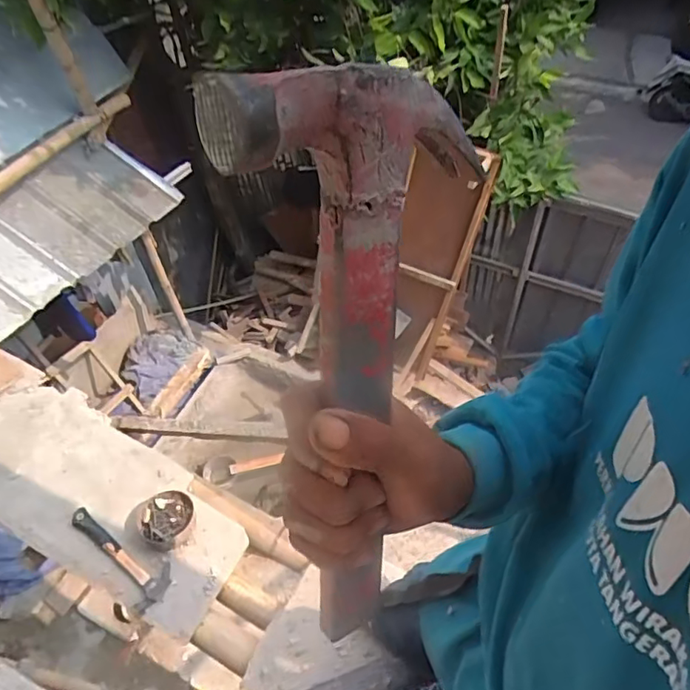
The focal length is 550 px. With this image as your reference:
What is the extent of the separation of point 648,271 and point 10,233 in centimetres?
253.6

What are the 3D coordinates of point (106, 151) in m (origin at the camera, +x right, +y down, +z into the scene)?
(-1.082, -0.882, 2.532)

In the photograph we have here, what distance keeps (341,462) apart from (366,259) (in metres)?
0.087

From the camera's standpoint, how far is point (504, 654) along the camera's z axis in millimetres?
387

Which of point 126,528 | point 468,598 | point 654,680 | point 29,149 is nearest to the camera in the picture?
point 654,680

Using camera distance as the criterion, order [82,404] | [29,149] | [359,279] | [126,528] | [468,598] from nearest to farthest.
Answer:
[359,279] < [468,598] < [126,528] < [82,404] < [29,149]

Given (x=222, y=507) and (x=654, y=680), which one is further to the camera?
(x=222, y=507)

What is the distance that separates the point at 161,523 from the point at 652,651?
126.3 cm

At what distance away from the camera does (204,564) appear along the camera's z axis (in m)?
1.321

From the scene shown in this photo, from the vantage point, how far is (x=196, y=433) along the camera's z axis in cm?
136.3

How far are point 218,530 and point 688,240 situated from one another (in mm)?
1299

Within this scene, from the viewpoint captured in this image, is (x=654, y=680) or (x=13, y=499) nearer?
(x=654, y=680)

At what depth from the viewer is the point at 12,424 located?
1512mm

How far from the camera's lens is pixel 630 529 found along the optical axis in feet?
0.819

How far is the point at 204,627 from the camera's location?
49.56 inches

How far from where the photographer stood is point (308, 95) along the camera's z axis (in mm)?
179

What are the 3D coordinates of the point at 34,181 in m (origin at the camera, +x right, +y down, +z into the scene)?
(-1.284, -0.676, 2.310)

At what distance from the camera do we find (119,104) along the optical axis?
8.212 ft

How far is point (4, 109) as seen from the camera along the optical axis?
2241mm

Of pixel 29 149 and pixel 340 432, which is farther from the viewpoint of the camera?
pixel 29 149

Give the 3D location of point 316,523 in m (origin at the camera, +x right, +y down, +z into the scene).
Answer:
(-0.013, 0.082, 0.253)

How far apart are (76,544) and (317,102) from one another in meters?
1.429

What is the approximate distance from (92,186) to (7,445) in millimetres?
1361
